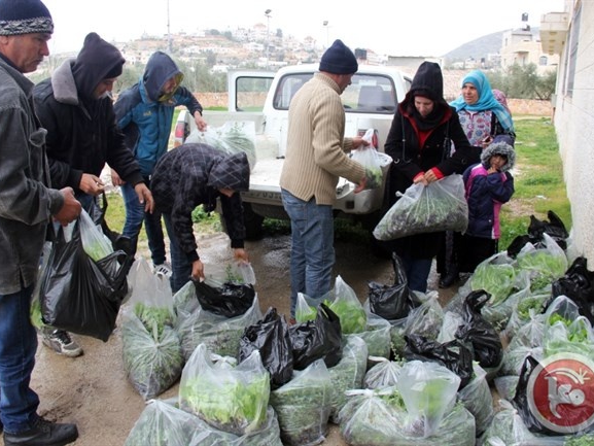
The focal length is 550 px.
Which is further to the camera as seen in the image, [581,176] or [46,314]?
[581,176]

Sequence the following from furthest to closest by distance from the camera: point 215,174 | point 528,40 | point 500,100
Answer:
point 528,40 → point 500,100 → point 215,174

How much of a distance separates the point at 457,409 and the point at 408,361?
1.34 ft

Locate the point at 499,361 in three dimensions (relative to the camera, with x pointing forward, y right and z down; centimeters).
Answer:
(309, 114, 78)

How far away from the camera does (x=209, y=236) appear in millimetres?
6331

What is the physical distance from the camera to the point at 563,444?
230cm

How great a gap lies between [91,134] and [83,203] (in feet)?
1.67

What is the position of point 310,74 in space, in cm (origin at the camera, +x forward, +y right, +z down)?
(587, 14, -159)

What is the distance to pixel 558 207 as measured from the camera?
7.33m

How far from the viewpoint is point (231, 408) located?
7.94 ft

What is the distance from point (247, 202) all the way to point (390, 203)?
4.35 ft

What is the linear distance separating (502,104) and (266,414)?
365 cm

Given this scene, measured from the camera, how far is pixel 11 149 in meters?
2.21

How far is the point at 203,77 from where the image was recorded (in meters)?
33.4

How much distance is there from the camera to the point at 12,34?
7.56ft

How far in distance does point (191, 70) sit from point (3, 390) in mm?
32269

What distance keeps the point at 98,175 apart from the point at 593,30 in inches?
240

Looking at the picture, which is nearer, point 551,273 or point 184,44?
point 551,273

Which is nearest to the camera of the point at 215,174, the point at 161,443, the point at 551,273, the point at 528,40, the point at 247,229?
the point at 161,443

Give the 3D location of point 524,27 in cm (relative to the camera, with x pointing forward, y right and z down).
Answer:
(5181, 2147, -1847)

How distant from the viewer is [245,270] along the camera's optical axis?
11.8 feet

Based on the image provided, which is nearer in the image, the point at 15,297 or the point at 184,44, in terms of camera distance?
the point at 15,297

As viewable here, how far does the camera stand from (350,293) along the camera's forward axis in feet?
10.9
